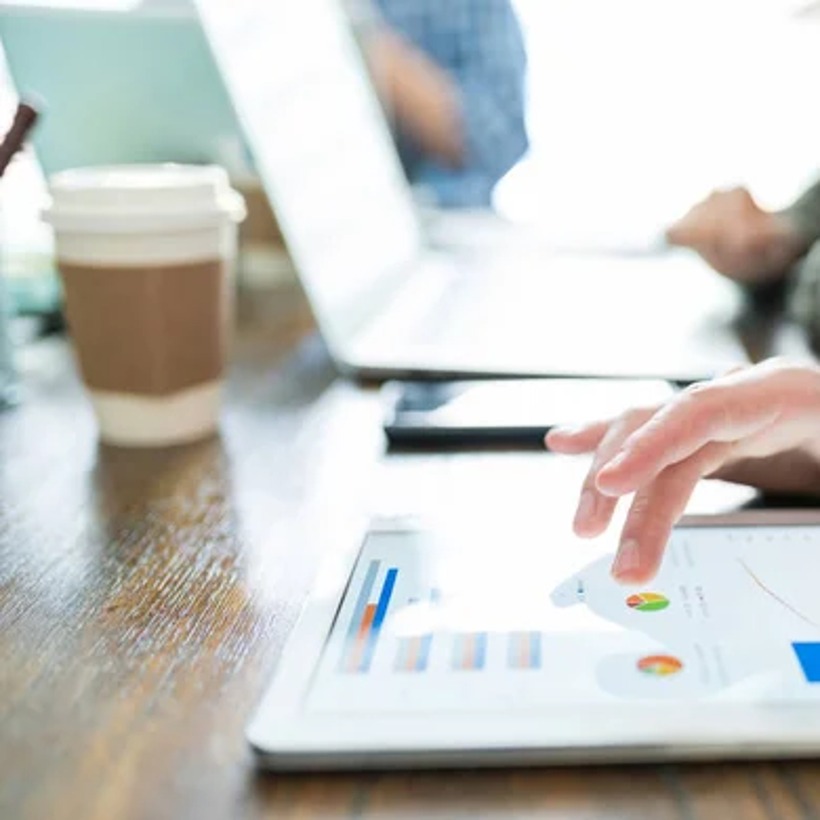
the disposable coffee cup depth (from camera) (cm) = 74.1
the white plastic cup lid depth value (cm) = 73.0
true distance the disposable coffee cup at column 148, row 293 to the white plastic cup lid at column 141, row 198 (cm) = 4.1
more distant of the spot at column 623, row 690 / the spot at column 108, row 413 = spot at column 108, row 413
measured depth of the digital tablet at column 671, row 650 (cm) = 56.0
the spot at column 148, row 572 distance to camera (cm) = 62.7
camera-to-spot at column 625, row 657 distance (cm) = 55.5
